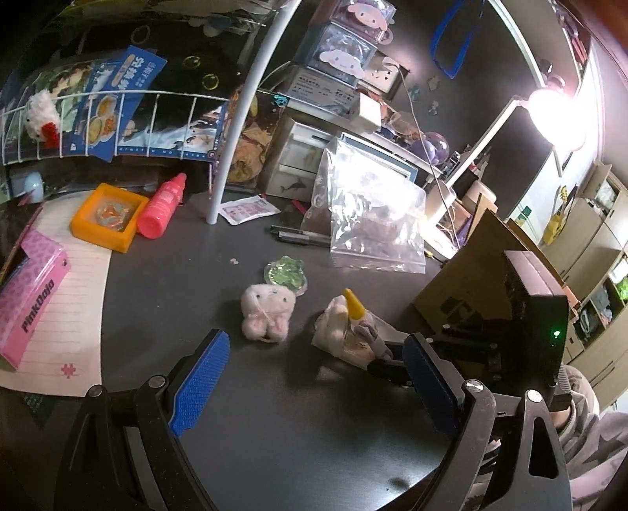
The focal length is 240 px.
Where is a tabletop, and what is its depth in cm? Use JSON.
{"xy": [298, 432], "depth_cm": 14.6}
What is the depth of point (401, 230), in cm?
38.2
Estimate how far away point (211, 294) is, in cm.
20.0
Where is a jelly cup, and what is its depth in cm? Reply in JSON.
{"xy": [286, 271], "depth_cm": 24.5}
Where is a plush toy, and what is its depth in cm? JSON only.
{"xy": [267, 313], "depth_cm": 18.7}
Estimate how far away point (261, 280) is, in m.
0.237
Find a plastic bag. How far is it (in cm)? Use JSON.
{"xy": [373, 219], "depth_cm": 33.8}
